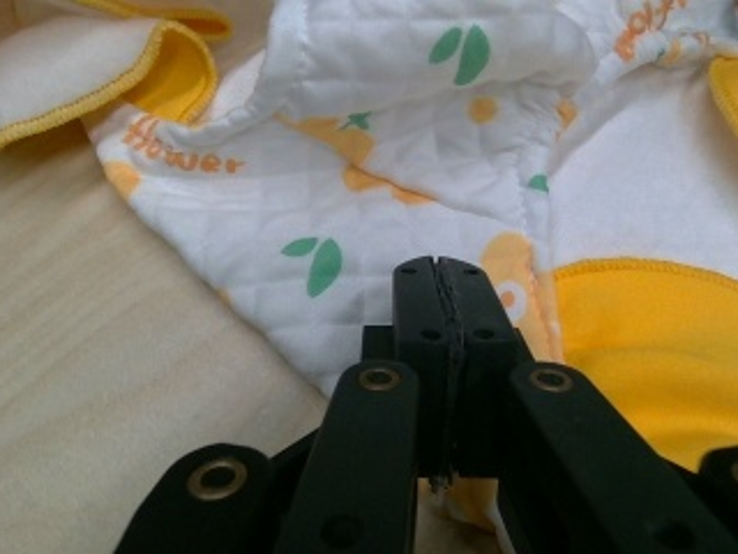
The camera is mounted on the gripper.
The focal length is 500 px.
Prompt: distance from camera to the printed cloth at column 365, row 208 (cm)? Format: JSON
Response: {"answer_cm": 10.8}

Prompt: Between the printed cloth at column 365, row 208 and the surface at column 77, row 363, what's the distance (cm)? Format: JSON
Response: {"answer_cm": 7.2}

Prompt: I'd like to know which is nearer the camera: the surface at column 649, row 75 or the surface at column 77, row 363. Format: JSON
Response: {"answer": "surface at column 77, row 363"}

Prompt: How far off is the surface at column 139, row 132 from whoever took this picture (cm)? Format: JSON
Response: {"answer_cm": 13.1}

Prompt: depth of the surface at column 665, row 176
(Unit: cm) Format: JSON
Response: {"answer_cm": 11.8}

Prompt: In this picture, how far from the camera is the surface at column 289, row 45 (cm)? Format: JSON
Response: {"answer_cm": 9.7}

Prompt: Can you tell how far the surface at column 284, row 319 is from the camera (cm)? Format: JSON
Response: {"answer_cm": 9.7}

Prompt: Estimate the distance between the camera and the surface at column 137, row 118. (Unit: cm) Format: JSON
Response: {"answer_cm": 13.3}

